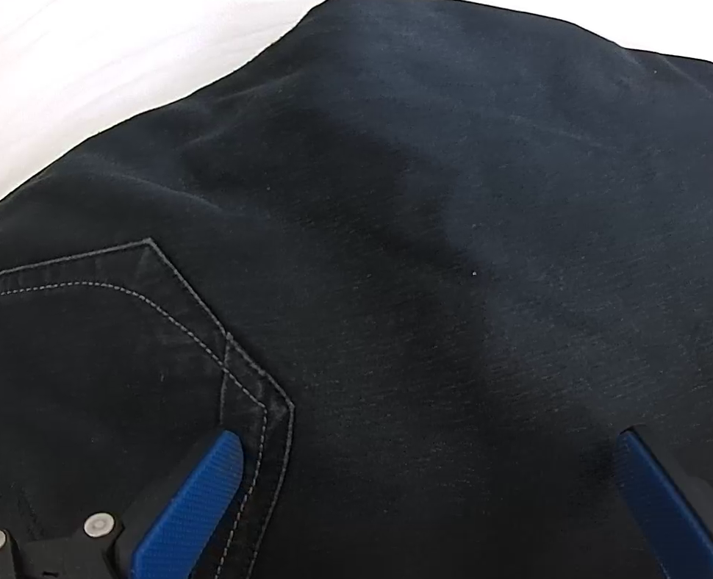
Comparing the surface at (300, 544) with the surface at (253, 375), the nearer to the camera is the surface at (300, 544).
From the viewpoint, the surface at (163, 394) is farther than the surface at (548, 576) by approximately 3 centimetres.
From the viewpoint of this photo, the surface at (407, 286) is 13 centimetres away.
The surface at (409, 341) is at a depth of 12 centimetres.
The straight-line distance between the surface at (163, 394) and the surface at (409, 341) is 8 centimetres.
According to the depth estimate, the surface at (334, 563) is 11 centimetres from the camera.
